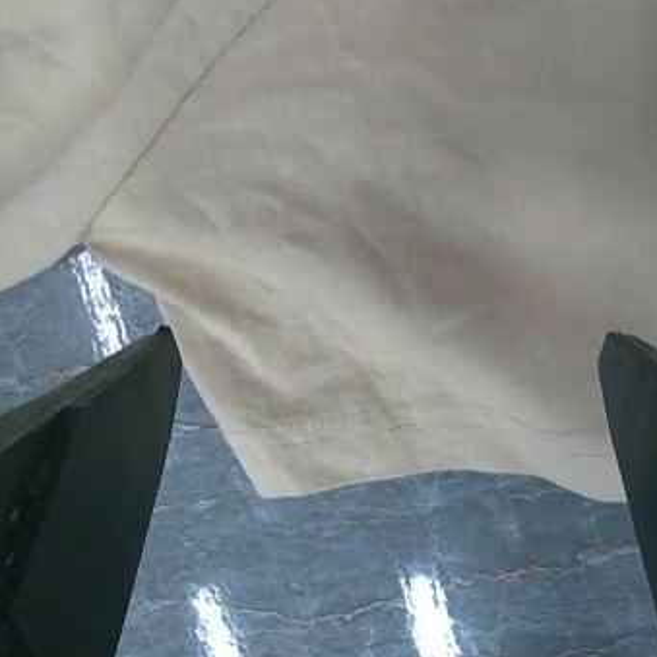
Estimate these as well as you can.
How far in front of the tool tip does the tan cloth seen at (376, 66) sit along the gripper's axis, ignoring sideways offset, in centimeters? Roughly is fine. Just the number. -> 8
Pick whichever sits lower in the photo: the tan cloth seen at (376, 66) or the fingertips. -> the fingertips
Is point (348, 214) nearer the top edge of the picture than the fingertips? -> yes
